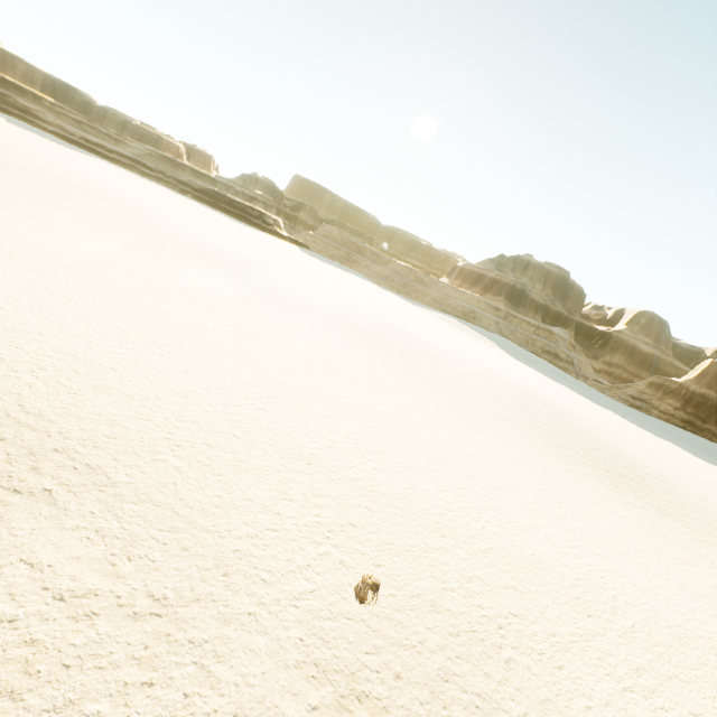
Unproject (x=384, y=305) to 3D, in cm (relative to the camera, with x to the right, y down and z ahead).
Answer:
(410, -828, 5578)

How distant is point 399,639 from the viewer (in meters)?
5.78

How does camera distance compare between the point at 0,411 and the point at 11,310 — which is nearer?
the point at 0,411

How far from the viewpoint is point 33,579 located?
444 cm

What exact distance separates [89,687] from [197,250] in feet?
103

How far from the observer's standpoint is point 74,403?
7543mm

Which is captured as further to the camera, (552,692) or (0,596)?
(552,692)

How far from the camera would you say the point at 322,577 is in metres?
6.22

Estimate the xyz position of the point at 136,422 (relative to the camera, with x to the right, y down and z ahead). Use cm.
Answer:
(-484, 140, 780)

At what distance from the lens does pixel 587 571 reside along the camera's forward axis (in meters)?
9.99

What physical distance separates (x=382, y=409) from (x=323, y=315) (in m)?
14.5

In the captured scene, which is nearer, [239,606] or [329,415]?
[239,606]

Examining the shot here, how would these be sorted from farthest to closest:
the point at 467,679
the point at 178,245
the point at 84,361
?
the point at 178,245
the point at 84,361
the point at 467,679

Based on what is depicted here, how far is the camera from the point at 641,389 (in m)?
72.8

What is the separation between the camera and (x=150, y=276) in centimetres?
1808

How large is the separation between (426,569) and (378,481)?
2.66m

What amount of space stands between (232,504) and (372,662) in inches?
137

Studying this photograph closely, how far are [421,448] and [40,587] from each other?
10.5 m

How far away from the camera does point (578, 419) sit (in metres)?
33.6

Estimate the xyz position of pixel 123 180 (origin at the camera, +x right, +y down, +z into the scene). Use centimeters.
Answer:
(-4092, -3096, 6250)

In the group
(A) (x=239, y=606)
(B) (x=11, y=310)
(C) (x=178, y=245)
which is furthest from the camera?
(C) (x=178, y=245)

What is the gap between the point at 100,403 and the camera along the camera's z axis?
7879 mm

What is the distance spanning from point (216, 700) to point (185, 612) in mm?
1121
